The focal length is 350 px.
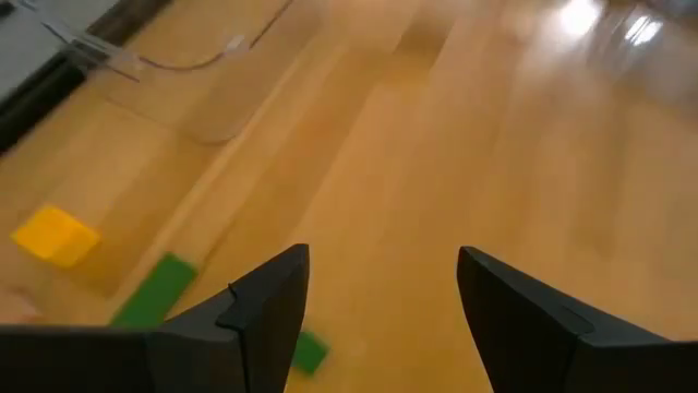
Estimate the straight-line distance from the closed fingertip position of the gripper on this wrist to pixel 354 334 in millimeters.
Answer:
193

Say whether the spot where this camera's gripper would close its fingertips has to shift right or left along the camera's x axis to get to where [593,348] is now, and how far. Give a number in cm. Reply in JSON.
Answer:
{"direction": "right", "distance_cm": 2.6}

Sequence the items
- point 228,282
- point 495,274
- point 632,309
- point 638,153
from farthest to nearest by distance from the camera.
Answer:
point 638,153 > point 632,309 > point 228,282 > point 495,274

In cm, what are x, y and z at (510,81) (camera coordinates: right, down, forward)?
(18.8, -14.0, 41.5)

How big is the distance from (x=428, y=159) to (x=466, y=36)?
0.190m

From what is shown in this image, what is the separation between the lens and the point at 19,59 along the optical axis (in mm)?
319

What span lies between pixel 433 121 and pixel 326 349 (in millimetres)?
249

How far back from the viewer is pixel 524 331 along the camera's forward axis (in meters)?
0.071

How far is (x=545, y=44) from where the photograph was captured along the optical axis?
1.470ft

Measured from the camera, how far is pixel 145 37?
0.360 meters

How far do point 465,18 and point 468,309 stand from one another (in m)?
0.450

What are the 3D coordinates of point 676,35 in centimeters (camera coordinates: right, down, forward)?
(45.9, -23.2, 49.4)

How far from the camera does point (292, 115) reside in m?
0.353

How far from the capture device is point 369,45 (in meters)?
0.404

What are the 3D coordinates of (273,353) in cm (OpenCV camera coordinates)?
(-1.7, 3.2, 7.4)

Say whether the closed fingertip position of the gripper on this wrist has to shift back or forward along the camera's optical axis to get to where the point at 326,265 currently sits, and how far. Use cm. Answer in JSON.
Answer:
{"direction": "forward", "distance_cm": 18.9}

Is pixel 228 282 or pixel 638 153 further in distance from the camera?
pixel 638 153

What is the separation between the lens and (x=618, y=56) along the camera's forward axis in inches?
18.13

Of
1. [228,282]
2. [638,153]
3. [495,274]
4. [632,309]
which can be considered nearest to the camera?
[495,274]

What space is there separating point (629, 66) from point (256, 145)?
0.487m

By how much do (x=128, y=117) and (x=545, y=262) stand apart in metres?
0.414

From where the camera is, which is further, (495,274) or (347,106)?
(347,106)

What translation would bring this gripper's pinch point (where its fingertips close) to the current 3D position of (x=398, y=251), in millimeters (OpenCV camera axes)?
(31, 27, 204)

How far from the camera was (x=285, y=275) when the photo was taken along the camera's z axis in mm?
81

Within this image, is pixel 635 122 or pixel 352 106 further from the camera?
pixel 635 122

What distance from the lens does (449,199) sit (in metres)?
0.343

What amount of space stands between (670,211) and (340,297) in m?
0.374
